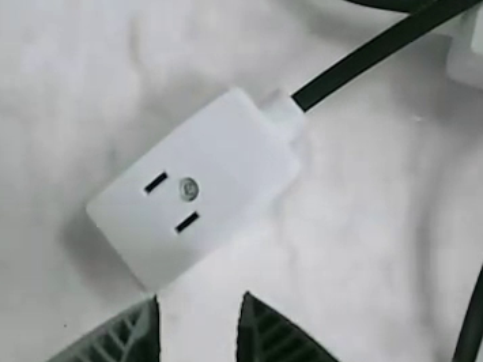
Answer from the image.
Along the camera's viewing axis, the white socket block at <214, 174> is 0.129 m out.
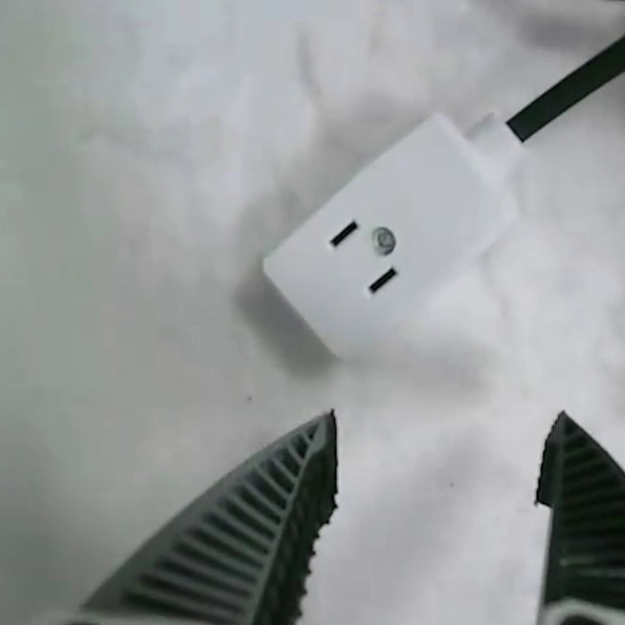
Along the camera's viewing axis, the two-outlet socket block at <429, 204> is 0.105 m out.
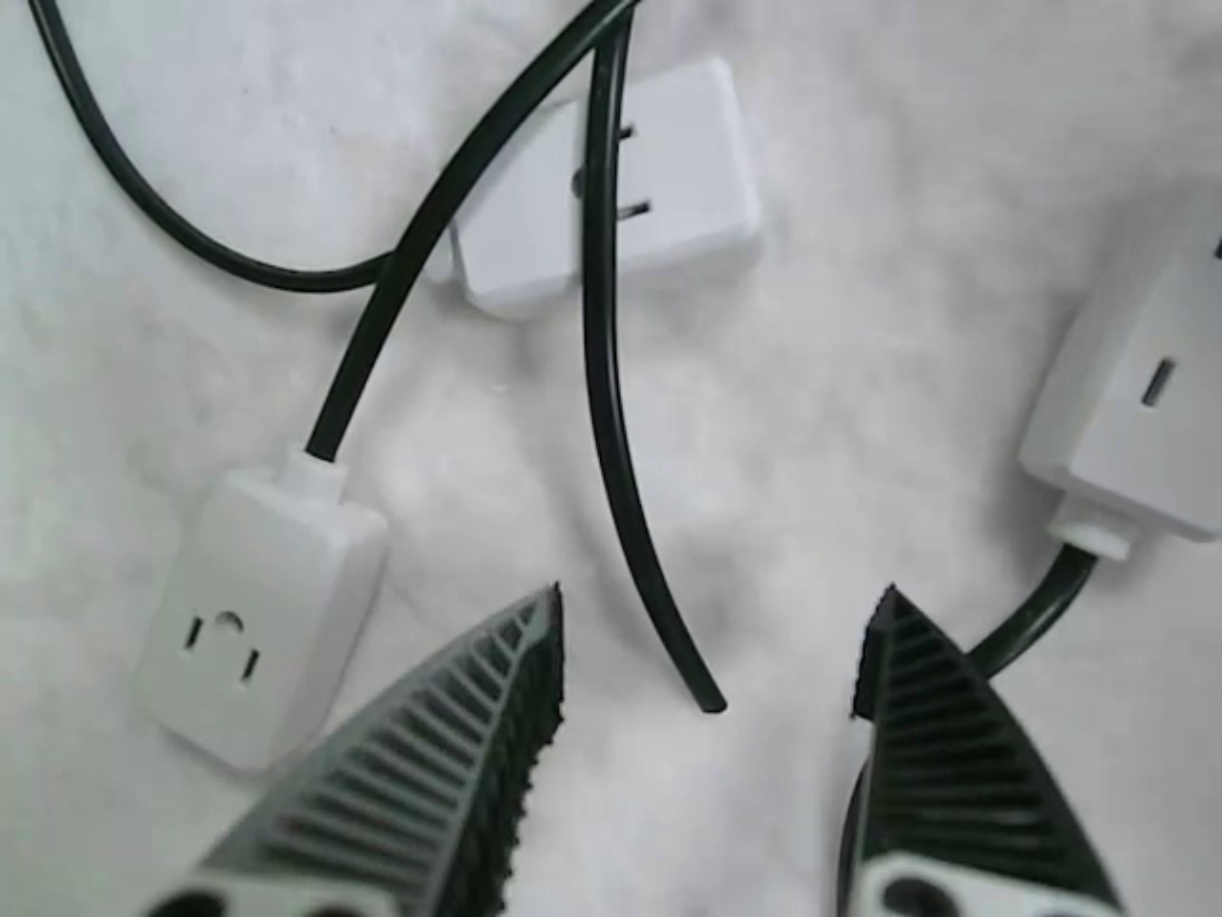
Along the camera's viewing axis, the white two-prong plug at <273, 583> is 0.131 m out.
